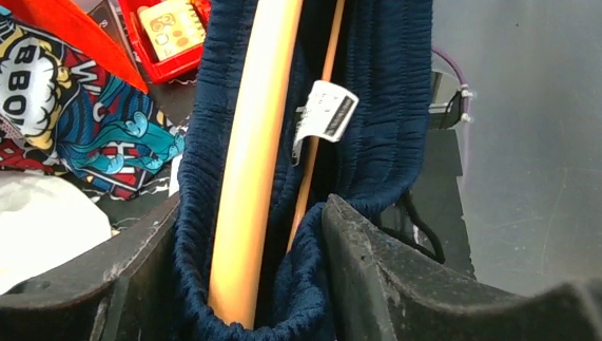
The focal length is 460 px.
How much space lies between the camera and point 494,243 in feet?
1.71

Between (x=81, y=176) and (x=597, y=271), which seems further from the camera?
(x=81, y=176)

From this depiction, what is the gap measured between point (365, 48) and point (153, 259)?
15.0 cm

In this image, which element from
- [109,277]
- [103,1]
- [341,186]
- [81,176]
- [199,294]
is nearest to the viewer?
[109,277]

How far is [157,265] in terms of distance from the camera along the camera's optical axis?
9.5 centimetres

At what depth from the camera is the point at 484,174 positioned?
556mm

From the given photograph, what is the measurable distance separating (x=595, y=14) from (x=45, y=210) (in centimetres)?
77.8

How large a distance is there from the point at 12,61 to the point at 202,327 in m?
0.44

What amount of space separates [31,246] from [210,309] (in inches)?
19.57

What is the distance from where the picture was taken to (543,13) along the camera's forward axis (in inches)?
25.54

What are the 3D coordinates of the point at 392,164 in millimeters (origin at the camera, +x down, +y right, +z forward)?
(-3, 40, 206)

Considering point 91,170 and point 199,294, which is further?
point 91,170

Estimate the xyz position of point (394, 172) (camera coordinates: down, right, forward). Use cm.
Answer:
(0.1, 4.1, 20.6)

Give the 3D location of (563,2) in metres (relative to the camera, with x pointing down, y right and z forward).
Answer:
(-0.236, 0.367, 0.654)

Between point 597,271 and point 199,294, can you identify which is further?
point 597,271

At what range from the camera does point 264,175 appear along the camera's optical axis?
0.361 feet

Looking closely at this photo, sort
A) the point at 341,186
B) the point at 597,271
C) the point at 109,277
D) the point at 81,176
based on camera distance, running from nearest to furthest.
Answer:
the point at 109,277
the point at 341,186
the point at 597,271
the point at 81,176

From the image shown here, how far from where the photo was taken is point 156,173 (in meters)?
0.60

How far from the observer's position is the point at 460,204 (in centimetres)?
54.3

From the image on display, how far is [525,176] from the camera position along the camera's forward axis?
55.0 cm

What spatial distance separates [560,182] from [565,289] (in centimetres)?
57.6

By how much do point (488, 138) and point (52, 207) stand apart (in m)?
0.56

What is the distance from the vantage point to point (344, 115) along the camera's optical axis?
0.556 feet
